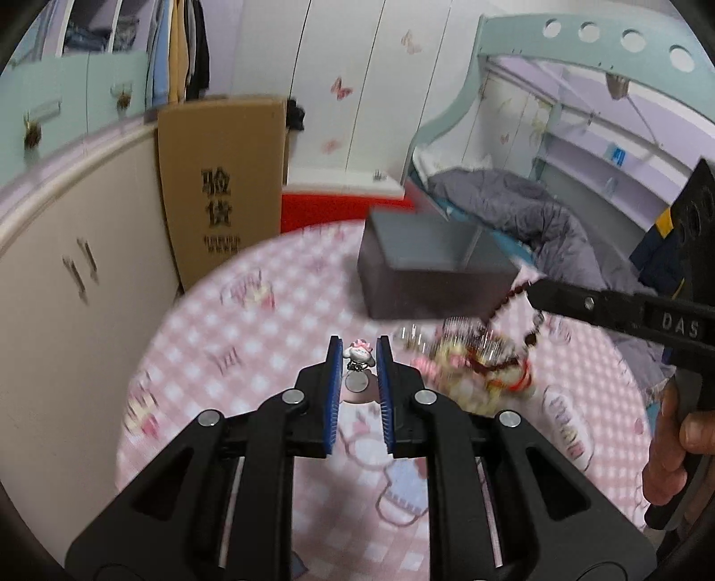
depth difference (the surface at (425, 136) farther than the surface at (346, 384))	1405 mm
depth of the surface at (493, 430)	64 mm
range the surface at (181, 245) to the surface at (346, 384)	1043 mm
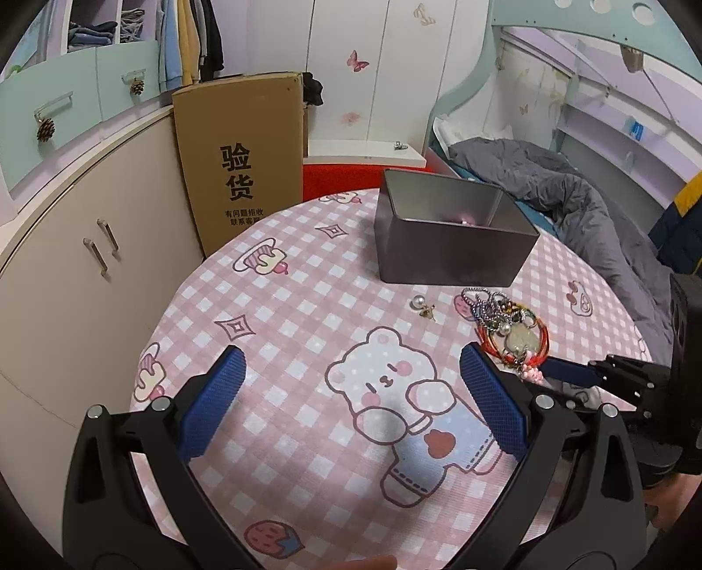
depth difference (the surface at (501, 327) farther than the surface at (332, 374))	30 mm
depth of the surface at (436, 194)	273 mm
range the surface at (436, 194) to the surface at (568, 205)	1042 mm
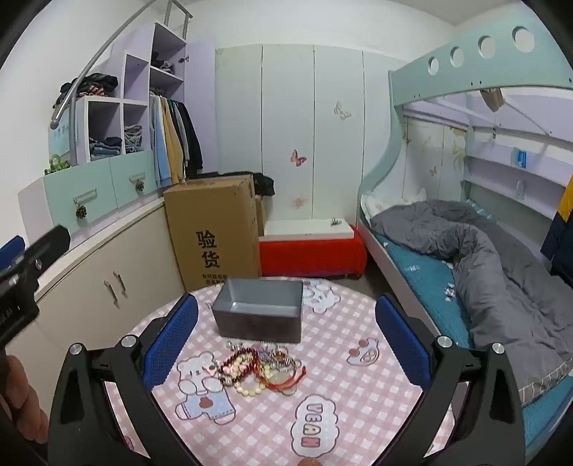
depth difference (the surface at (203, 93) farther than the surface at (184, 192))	328 mm
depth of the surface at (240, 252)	1133 mm
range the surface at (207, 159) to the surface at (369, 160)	1245 mm
